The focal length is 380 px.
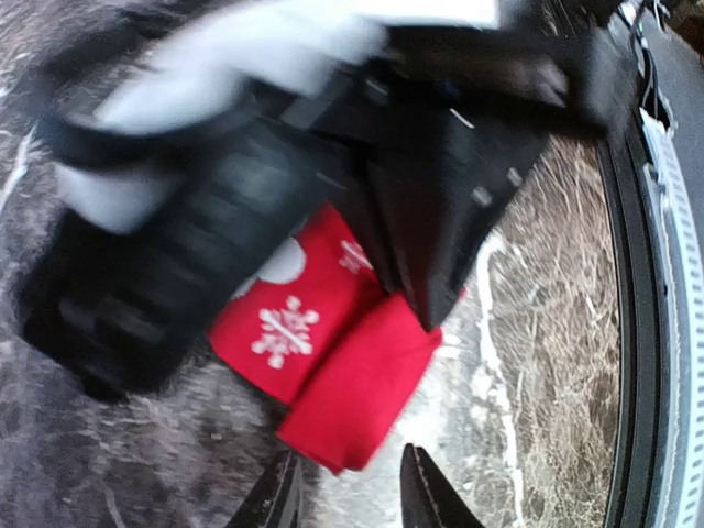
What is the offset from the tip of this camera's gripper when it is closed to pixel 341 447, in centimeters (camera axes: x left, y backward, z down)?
(0.3, -1.9, 0.4)

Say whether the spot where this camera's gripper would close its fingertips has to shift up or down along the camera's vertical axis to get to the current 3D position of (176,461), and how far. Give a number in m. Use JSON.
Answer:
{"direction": "down", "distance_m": 0.019}

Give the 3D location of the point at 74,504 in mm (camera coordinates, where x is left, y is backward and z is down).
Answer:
(106, -102, 95)

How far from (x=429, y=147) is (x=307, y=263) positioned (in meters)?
0.08

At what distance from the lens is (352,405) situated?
0.381 feet

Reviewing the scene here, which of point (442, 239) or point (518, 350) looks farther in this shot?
point (518, 350)

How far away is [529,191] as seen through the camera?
18.5 cm

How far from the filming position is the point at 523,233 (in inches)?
6.92

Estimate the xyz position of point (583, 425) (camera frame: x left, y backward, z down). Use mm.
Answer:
(-123, -154, 81)

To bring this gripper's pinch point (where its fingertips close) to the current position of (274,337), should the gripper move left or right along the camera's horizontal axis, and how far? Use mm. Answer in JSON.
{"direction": "left", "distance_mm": 26}

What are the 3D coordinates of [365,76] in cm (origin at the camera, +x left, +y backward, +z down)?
(-0.5, -7.7, -4.2)

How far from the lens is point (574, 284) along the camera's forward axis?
0.574 ft

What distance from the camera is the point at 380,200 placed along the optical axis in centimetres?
9.8

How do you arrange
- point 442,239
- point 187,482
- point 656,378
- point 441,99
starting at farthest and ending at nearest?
1. point 656,378
2. point 187,482
3. point 442,239
4. point 441,99

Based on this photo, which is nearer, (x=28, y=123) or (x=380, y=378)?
(x=380, y=378)

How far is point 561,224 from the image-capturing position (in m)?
0.18

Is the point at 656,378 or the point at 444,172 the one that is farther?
the point at 656,378

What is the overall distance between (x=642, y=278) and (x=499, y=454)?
152mm

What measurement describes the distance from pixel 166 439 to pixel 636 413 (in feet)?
0.80

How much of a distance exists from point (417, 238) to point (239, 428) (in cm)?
9.3

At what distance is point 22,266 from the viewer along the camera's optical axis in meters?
0.12

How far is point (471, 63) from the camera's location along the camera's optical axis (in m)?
0.06

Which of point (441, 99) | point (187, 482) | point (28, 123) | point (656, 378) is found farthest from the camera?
point (656, 378)

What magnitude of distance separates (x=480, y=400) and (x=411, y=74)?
0.13 meters

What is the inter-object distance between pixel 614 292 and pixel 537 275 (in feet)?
0.21

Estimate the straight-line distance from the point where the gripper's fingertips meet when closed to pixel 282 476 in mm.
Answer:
22

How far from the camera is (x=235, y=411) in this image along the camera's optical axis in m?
0.13
